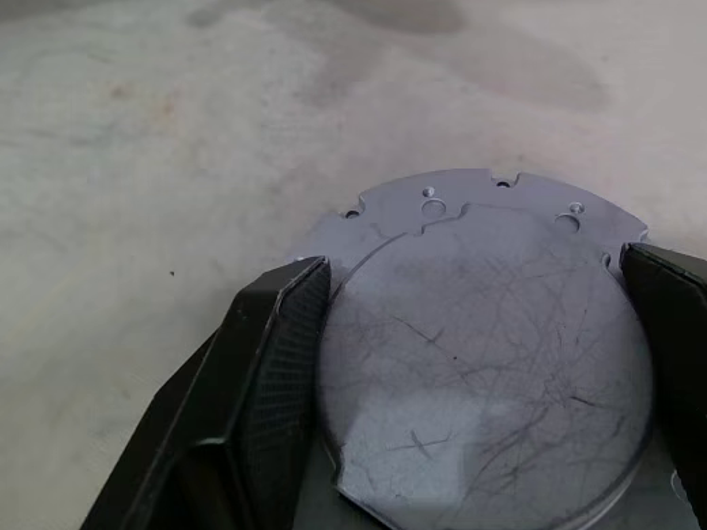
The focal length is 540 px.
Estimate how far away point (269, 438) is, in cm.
6.7
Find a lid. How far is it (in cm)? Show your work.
Pixel: (476, 370)
Endpoints: (319, 369), (649, 356)
Span in the image = √((649 − 319)² + (369 − 356)²) = 330 px
Physical span ≈ 5.5 cm
Depth = focal length × physical span ÷ span in the image = 540 × 5.5 ÷ 330 = 9.0 cm
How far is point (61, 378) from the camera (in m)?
0.104
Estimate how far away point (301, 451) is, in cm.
8.2
